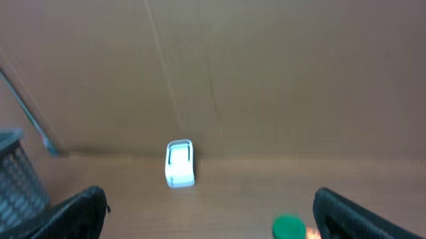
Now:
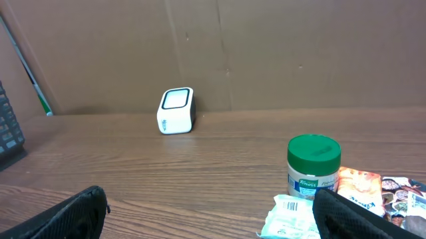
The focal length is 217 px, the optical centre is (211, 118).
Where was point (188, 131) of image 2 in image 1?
[191, 185]
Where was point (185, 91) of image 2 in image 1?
[186, 146]
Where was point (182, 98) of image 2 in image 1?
[185, 153]
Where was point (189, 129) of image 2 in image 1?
[193, 183]
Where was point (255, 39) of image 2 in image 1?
[244, 109]
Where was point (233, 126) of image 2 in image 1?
[228, 179]
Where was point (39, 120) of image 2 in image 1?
[49, 163]
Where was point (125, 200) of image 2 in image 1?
out of view
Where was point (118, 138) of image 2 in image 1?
[132, 190]
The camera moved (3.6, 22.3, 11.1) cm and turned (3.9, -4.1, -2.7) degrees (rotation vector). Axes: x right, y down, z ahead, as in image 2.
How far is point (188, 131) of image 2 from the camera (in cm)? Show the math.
Match in image 1: (191, 185)
Lens distortion: small
Corrected for the turn = (191, 185) rotated by (-3.9, 4.1, 2.7) degrees = (203, 201)
Disparity in y = 201 - 131 = 70 px
Pixels from centre = 201 - 118 = 83 px
Depth = (focal length × move down - pixels from centre × move ahead) / disparity = (217 × 22.3 - 83 × 11.1) / 70 = (4839.1 - 921.3) / 70 = 3917.8 / 70 = 56.0 cm
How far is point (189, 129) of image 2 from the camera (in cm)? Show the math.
Match in image 1: (193, 183)
Lens distortion: small
Corrected for the turn = (193, 183) rotated by (-3.9, 4.1, 2.7) degrees = (205, 199)
Disparity in y = 199 - 129 = 70 px
Pixels from centre = 199 - 118 = 81 px
Depth = (focal length × move down - pixels from centre × move ahead) / disparity = (217 × 22.3 - 81 × 11.1) / 70 = (4839.1 - 899.1) / 70 = 3940 / 70 = 56.3 cm
